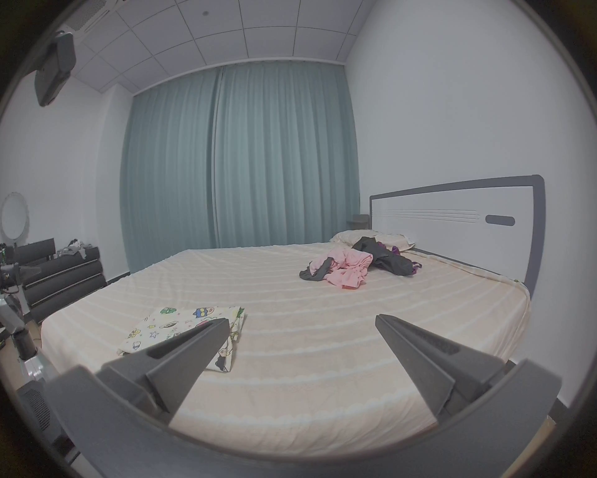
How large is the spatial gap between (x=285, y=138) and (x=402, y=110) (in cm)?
125.0

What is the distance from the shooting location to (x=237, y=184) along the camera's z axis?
5.597ft

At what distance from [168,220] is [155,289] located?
1.502m

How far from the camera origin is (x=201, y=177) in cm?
164.3

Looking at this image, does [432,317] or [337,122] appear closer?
[432,317]

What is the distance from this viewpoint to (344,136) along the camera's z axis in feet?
5.754

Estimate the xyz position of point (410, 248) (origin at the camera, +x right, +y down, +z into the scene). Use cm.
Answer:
(79.9, 6.3, 100.4)

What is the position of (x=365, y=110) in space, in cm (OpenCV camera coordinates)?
(75.9, -143.7, 142.1)

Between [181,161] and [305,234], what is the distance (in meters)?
1.765

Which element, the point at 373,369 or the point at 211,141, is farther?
the point at 211,141

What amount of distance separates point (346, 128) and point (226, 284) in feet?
6.986

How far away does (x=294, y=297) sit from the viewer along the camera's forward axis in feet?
1.834

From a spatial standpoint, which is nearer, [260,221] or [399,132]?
[399,132]

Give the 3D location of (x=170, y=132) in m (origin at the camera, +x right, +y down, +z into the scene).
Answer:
(-1.643, -1.379, 1.490)

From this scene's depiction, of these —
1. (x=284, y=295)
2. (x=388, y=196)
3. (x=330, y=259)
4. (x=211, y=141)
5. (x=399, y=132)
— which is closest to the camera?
(x=284, y=295)

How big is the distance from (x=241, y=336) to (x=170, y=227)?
1985mm

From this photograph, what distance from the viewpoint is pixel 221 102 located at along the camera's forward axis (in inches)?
59.57

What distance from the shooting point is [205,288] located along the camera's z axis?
62.9 centimetres

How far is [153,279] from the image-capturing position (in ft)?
2.272

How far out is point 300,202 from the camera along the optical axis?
1.811 meters

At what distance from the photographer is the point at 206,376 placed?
8.96 inches

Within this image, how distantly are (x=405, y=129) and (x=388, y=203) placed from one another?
0.643 m

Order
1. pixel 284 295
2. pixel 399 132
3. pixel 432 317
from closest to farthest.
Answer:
pixel 432 317 → pixel 284 295 → pixel 399 132
